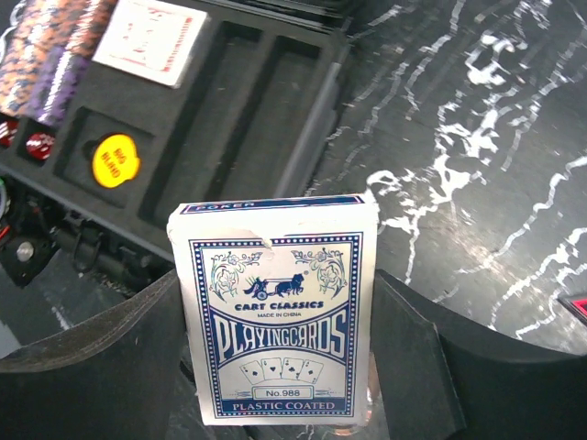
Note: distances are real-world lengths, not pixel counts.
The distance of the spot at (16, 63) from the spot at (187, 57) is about 18cm.
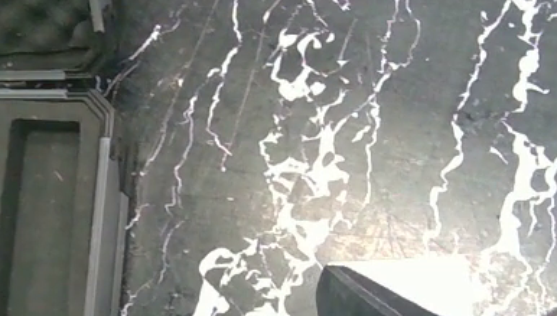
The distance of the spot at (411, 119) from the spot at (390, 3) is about 7cm.
